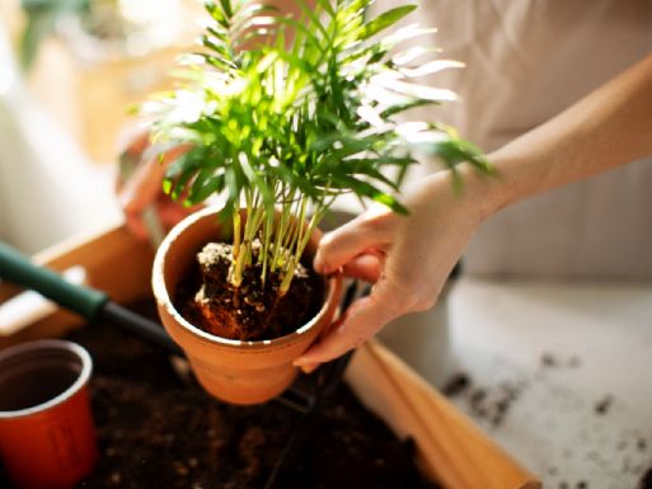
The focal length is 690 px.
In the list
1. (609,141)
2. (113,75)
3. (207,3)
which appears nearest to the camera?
(207,3)

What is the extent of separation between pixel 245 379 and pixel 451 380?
42 cm

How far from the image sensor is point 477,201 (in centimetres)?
65

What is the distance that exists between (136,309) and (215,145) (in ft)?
1.82

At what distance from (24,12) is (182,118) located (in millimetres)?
1214

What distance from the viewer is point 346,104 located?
0.55 m

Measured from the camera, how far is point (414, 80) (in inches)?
38.0

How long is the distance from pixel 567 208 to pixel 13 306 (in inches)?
33.1

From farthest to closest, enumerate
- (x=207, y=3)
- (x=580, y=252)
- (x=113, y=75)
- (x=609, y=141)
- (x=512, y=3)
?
(x=113, y=75) > (x=580, y=252) > (x=512, y=3) > (x=609, y=141) > (x=207, y=3)

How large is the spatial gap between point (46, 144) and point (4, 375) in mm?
1008

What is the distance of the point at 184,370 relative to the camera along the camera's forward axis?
91 centimetres

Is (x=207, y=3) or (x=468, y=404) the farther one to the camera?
(x=468, y=404)

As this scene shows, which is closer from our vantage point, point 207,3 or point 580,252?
point 207,3

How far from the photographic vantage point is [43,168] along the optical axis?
5.50 ft

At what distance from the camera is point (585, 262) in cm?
115

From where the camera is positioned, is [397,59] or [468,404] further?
[468,404]

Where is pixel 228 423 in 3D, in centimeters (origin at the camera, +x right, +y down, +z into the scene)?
(-12, 22, 83)

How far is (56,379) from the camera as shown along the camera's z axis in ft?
2.74

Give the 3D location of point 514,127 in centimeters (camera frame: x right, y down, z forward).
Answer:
(26, -16, 99)

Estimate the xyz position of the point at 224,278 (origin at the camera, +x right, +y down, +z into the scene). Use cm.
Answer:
(-10, 3, 66)

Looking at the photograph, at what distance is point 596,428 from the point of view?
91 cm

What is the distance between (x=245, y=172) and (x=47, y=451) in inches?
17.3

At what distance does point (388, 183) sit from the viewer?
0.49 meters
